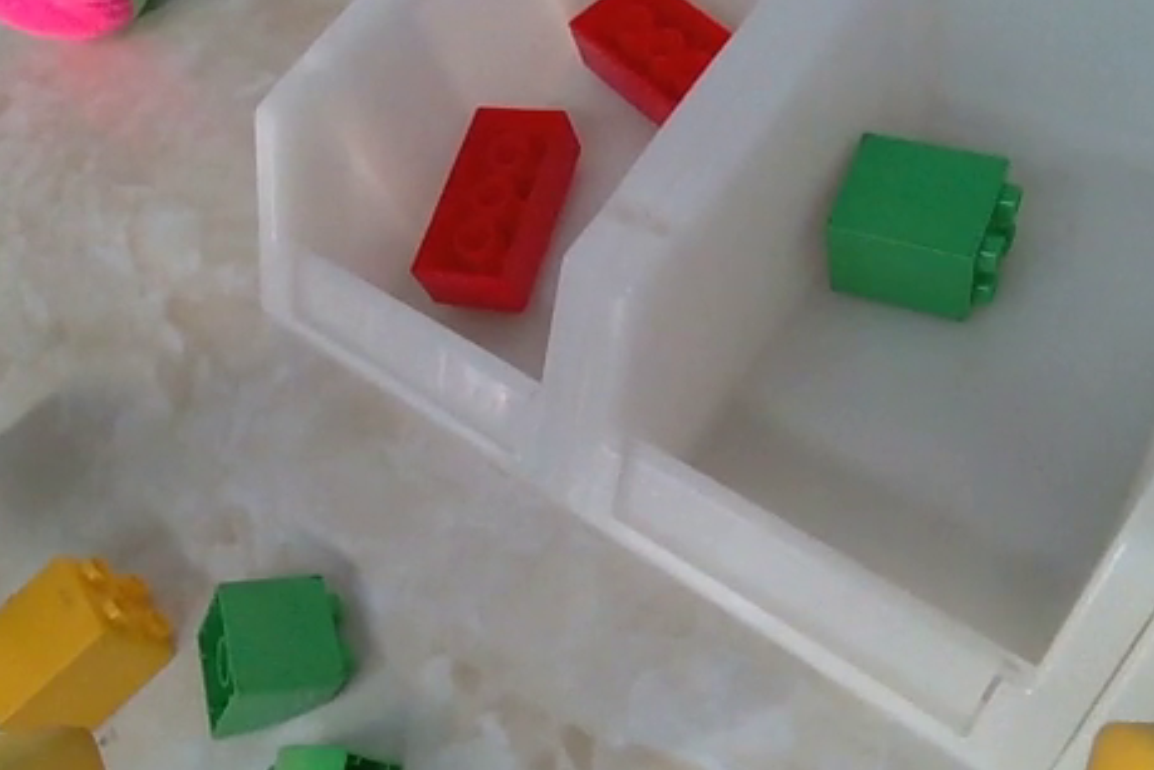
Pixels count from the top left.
### To widen the gap between the green brick located at (923,217) and the red lego located at (499,210) by moving only the red lego located at (499,210), should it be shoved left or right in the image?
left

### Would a block dropped immediately to the image-right of the green brick located at (923,217) crowd the space between the green brick located at (923,217) and the red lego located at (499,210)?
no

### If the robot kept only the right half of the image, would the part of the white tray located at (956,512) still be visible?
yes

